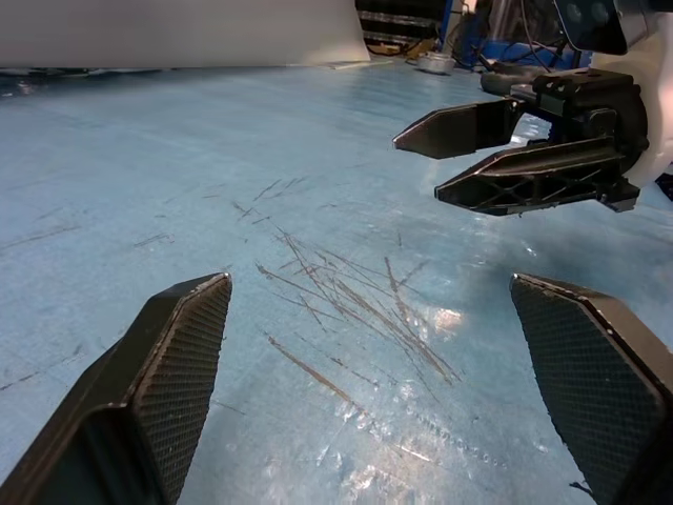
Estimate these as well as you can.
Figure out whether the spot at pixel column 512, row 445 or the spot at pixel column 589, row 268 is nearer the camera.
The spot at pixel column 512, row 445.
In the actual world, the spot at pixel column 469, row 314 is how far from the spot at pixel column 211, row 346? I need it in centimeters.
13.1 centimeters.
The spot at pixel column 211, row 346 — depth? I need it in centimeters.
9.1 centimeters.
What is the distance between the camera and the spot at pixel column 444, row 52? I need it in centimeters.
114.2 centimeters.
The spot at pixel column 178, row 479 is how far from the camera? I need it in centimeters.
7.2 centimeters.
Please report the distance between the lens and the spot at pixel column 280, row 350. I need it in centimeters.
15.5 centimeters.
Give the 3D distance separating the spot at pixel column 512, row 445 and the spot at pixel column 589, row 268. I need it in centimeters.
15.1 centimeters.
